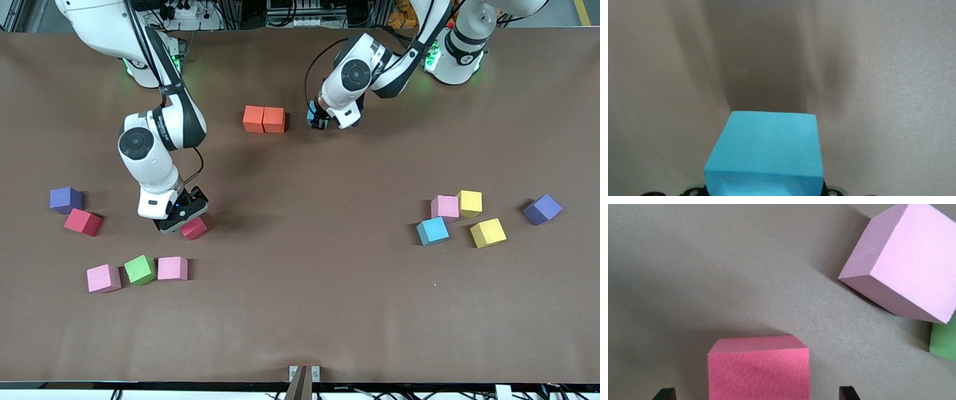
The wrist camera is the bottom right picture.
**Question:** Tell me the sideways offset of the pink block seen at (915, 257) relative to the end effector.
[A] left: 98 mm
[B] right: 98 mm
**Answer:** B

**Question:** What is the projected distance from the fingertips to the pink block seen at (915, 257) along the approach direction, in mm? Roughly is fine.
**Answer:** 18 mm.

